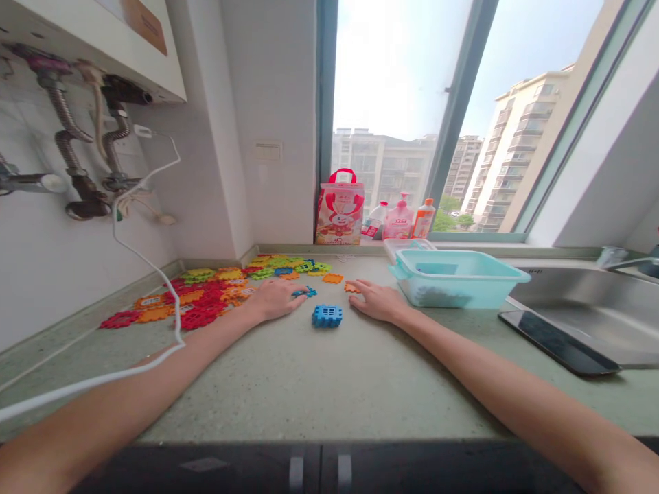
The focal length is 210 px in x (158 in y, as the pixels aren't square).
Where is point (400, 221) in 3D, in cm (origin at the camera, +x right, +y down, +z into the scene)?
(26.0, -12.6, 78.0)

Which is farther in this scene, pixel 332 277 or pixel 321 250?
pixel 321 250

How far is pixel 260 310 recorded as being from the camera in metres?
0.40

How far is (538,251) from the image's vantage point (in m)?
0.89

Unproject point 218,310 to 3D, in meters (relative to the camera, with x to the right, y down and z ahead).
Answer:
(-0.235, 0.176, 0.448)

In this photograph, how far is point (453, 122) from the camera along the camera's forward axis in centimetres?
69.7

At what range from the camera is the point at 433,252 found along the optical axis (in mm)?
575

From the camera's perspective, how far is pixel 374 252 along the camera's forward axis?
0.77 metres

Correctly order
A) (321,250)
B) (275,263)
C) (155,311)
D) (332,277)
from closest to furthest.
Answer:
(155,311) → (332,277) → (275,263) → (321,250)

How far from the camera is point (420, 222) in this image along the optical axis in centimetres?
80.4

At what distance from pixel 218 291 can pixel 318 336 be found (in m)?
0.28

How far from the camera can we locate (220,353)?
335mm

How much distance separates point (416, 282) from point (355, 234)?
36.9cm

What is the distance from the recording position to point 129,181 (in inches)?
16.23

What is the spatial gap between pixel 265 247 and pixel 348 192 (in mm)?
394

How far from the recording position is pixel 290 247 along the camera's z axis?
792 mm

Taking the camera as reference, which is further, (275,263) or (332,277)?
(275,263)

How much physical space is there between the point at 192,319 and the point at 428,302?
19.33 inches

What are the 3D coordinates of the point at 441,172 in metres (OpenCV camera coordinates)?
(0.407, -0.359, 0.767)

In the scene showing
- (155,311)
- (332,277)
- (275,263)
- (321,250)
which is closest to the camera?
(155,311)

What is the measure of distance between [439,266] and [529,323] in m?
0.23

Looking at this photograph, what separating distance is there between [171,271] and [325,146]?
714mm

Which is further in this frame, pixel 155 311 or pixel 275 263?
pixel 275 263
